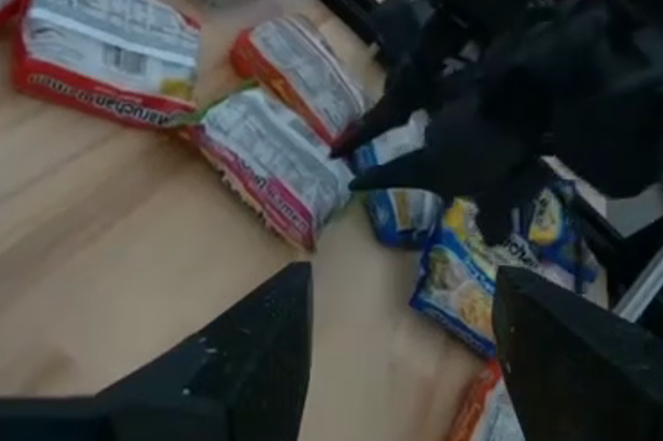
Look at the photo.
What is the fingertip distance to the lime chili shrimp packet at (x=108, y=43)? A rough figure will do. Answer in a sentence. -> The gap between the jaw tips and the lime chili shrimp packet at (x=108, y=43) is about 14 inches.
